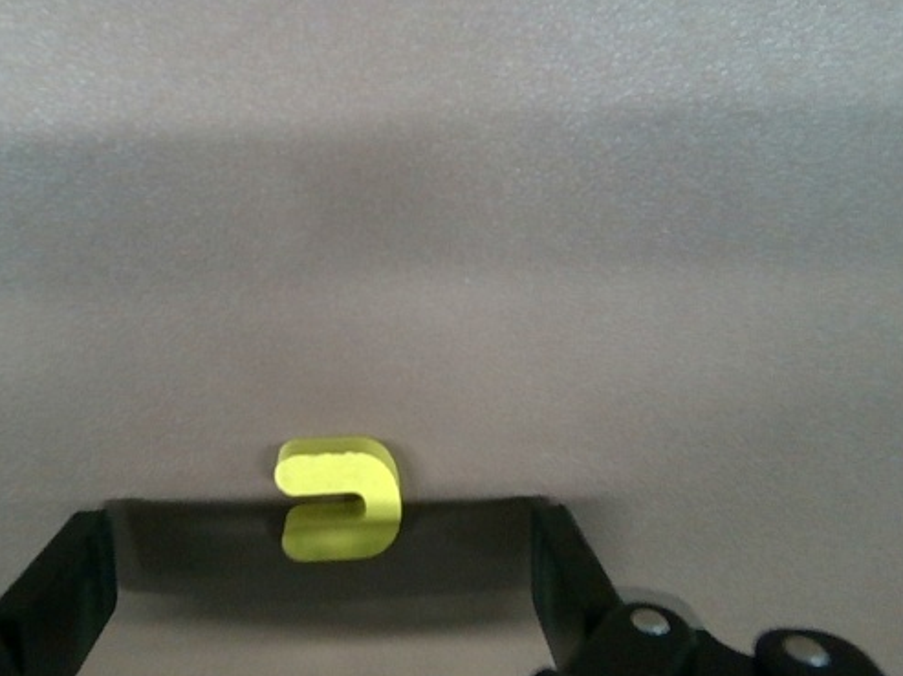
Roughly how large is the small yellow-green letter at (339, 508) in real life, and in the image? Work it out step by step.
Real size ≈ 2.5 cm
Endpoints: (335, 439), (342, 561)
Apparent size = sqrt((342 - 335)^2 + (561 - 439)^2) = 122 px
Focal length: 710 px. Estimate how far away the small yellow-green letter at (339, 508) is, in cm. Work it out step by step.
Depth = focal length * real size / apparent size = 710 * 2.5 / 122 = 14.5 cm
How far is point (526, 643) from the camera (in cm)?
15.2
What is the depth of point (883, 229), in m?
0.134
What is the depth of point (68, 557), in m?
0.128
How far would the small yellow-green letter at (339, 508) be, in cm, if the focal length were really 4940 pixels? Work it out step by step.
Depth = focal length * real size / apparent size = 4940 * 2.5 / 122 = 101.2 cm
